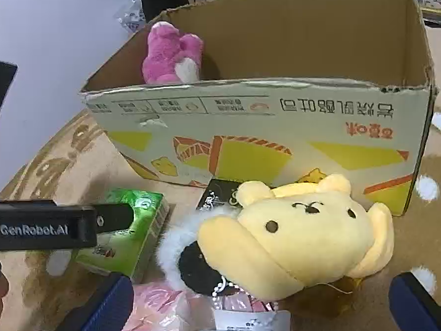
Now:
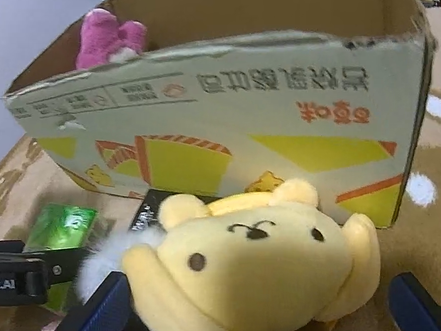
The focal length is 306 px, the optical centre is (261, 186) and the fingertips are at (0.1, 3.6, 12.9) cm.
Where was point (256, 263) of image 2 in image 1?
[312, 230]
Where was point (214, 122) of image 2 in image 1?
[284, 130]
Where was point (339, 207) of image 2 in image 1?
[366, 197]
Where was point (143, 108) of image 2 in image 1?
[228, 116]
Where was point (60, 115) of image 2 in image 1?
[144, 114]
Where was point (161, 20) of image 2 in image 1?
[216, 35]
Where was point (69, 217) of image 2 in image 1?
[139, 199]
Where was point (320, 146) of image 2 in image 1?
[357, 152]
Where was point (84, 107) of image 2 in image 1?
[173, 110]
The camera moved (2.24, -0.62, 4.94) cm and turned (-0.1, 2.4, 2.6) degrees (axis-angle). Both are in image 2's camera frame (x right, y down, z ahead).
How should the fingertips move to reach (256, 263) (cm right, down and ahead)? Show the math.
Match in image 1: (312, 230)
Lens distortion: small
Corrected for the turn = (312, 230) rotated by (0.1, -2.4, -2.6) degrees = (301, 227)
Disparity in x = 301 − 256 = 45 px
Pixels from centre = 301 − 261 = 40 px
Depth = (focal length × move right − pixels from centre × move ahead) / disparity = (306 × 2.24 − 40 × 4.94) / 45 = (685.44 − 197.6) / 45 = 487.84 / 45 = 10.8 cm
Right of the camera = (x − centre x) × depth / focal length = (256 − 261) × 10.8 / 306 = -0.2 cm
Down from the camera = (y − centre y) × depth / focal length = (263 − 186) × 10.8 / 306 = 2.7 cm
From the fingertips = (right, down, depth) − fingertips = (-0.2, 2.7, 10.8) − (0.1, 3.6, 12.9) = (-0.3, -0.9, -2.1) cm
Would the fingertips close on that exact spot? maybe
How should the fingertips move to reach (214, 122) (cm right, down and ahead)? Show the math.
Match in image 1: (284, 130)
Lens distortion: small
Corrected for the turn = (284, 130) rotated by (0.1, -2.4, -2.6) degrees = (269, 129)
Disparity in x = 269 − 214 = 55 px
Pixels from centre = 269 − 261 = 8 px
Depth = (focal length × move right − pixels from centre × move ahead) / disparity = (306 × 2.24 − 8 × 4.94) / 55 = (685.44 − 39.52) / 55 = 645.92 / 55 = 11.7 cm
Right of the camera = (x − centre x) × depth / focal length = (214 − 261) × 11.7 / 306 = -1.8 cm
Down from the camera = (y − centre y) × depth / focal length = (122 − 186) × 11.7 / 306 = -2.4 cm
From the fingertips = (right, down, depth) − fingertips = (-1.8, -2.4, 11.7) − (0.1, 3.6, 12.9) = (-1.9, -6.0, -1.2) cm
Would the fingertips close on that exact spot? no
